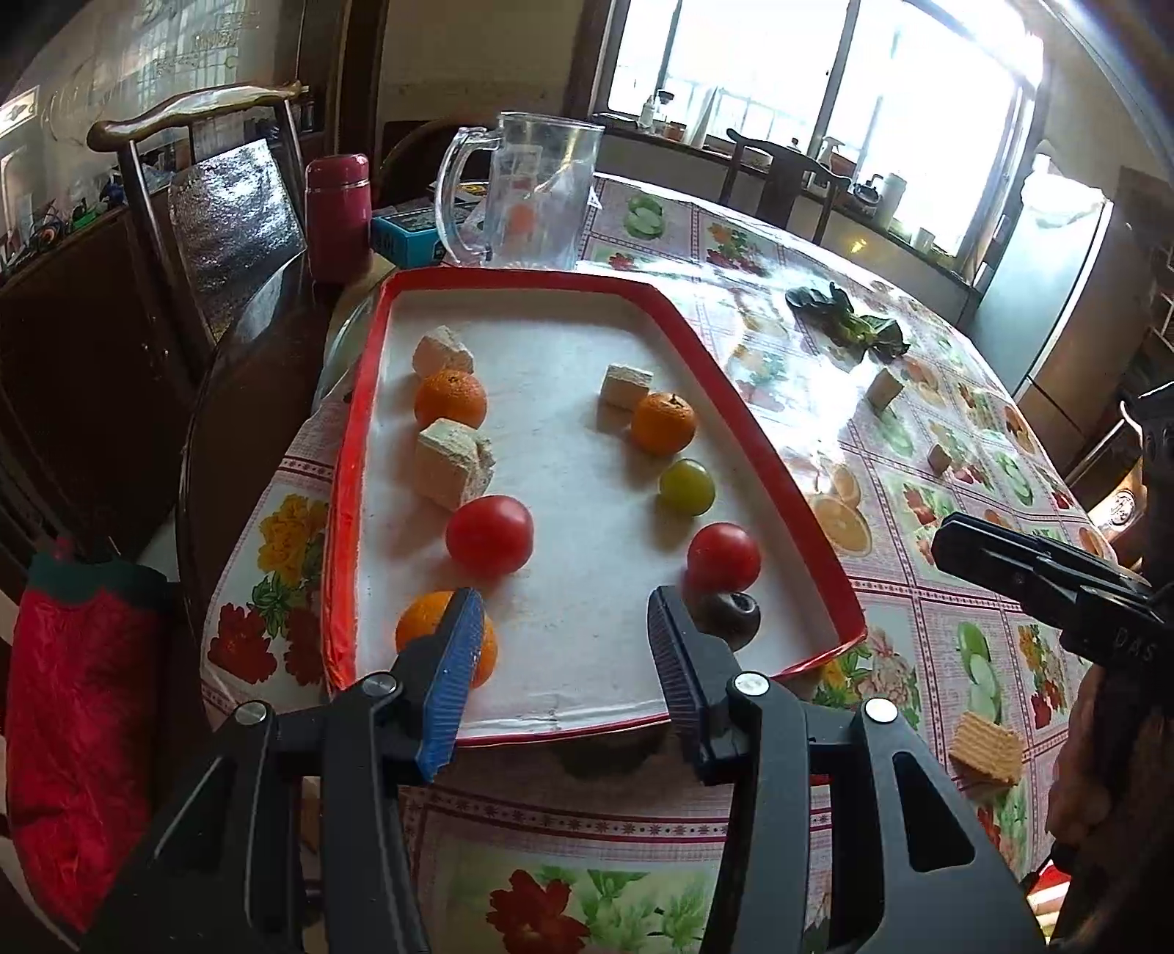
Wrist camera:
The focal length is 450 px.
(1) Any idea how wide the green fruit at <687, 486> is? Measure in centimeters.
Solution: 3.0 cm
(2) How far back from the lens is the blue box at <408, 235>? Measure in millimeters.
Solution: 337 mm
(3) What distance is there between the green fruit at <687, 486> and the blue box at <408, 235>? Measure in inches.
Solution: 12.5 in
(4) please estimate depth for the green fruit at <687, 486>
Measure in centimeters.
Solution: 20.7 cm
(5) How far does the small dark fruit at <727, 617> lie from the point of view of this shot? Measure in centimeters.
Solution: 15.8 cm
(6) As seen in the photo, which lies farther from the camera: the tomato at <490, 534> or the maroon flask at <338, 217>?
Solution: the maroon flask
